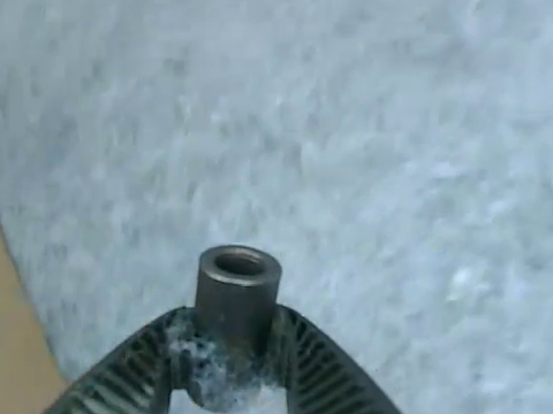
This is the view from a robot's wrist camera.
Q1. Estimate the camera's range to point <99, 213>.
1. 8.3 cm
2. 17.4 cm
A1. 2.

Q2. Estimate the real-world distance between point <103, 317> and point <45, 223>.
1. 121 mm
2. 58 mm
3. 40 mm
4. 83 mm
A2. 3.

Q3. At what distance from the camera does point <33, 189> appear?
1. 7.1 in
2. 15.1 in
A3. 1.

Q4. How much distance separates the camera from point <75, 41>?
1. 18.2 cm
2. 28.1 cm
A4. 1.

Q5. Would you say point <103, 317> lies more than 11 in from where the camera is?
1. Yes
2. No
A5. 2.

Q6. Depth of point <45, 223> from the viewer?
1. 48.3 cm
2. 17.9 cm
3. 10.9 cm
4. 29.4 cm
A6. 2.

